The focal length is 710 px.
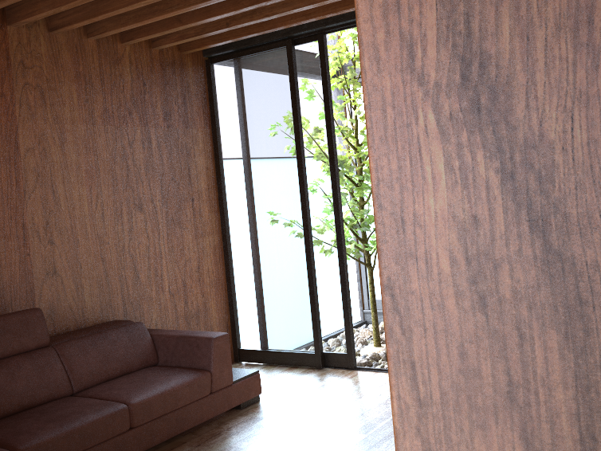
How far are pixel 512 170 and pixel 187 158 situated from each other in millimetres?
4815

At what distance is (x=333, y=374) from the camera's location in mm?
4745

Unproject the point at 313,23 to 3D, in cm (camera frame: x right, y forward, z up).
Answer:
(9, 465, 134)

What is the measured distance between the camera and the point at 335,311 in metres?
4.87

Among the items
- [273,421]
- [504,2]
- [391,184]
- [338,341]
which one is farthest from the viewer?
[338,341]

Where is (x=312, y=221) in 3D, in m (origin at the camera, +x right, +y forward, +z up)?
(0.08, 4.89, 0.03)

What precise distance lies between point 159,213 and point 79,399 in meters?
1.58

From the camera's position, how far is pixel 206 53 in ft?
16.9

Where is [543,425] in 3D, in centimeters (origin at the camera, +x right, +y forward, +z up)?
(9, 28, -8)

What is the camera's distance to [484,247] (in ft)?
0.92

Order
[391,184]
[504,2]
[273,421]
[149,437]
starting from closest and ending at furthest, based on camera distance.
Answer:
[504,2] < [391,184] < [149,437] < [273,421]

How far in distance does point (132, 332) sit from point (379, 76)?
3.96 metres

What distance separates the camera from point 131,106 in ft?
14.9

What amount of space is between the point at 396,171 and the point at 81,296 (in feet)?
13.4

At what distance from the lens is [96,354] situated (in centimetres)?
379

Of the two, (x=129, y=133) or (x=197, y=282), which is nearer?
(x=129, y=133)

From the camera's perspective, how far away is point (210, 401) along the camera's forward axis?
3.86 m

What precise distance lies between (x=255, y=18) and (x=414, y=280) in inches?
164

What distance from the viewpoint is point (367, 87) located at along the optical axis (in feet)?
0.99

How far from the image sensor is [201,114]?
16.8 ft

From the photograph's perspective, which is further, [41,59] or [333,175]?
[333,175]

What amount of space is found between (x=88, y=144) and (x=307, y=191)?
1488 millimetres

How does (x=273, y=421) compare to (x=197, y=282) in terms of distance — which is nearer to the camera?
(x=273, y=421)
